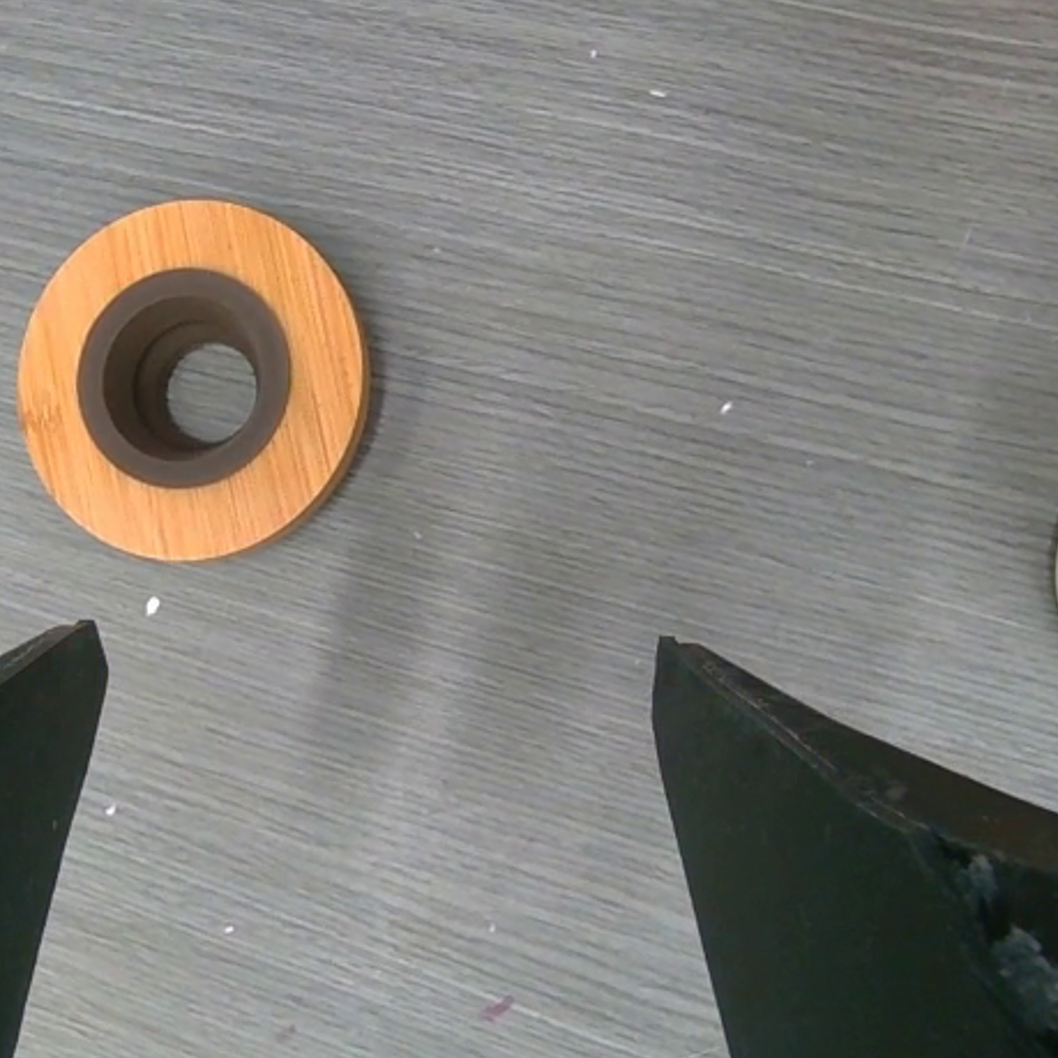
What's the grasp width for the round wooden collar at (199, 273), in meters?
0.100
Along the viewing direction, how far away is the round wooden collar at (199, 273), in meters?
0.272
